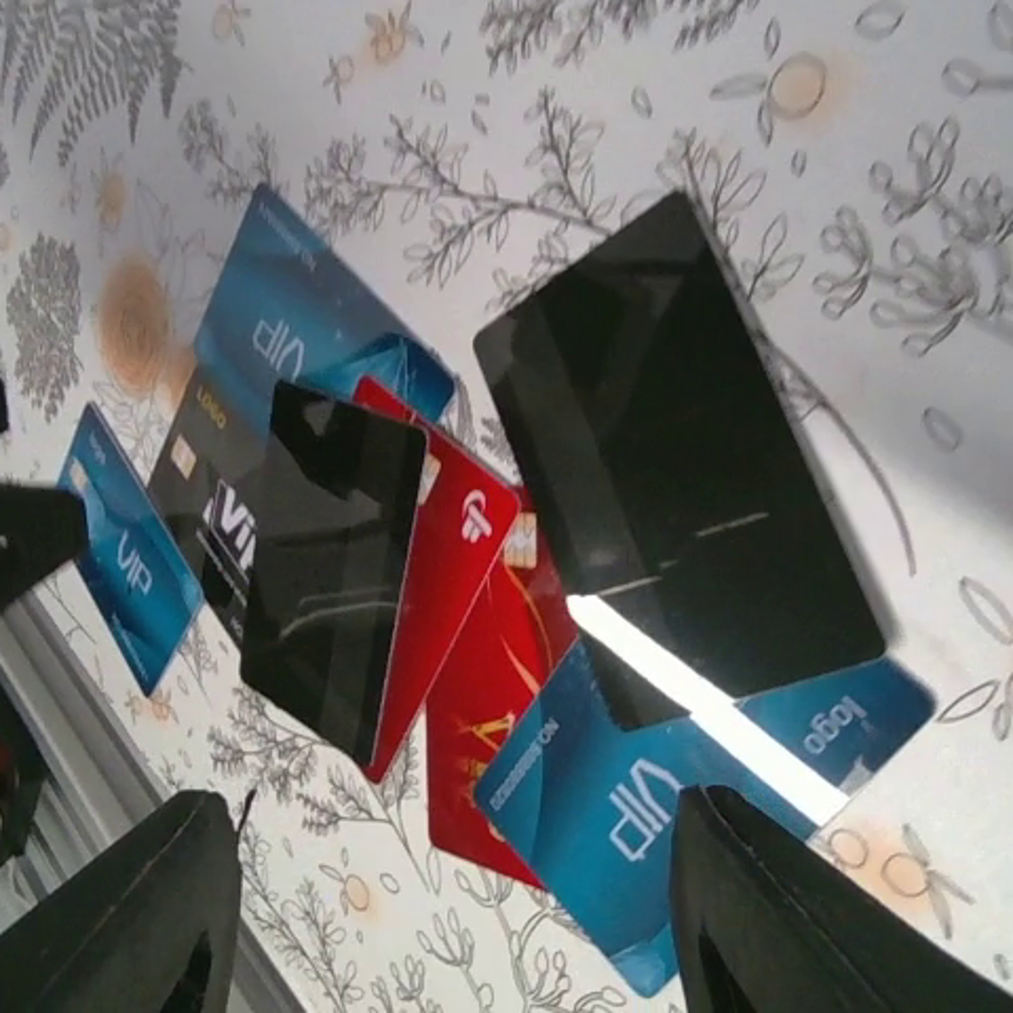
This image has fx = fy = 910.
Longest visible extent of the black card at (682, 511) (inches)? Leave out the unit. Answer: 3.3
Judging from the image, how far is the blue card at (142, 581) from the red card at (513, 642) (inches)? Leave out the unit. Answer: 5.8
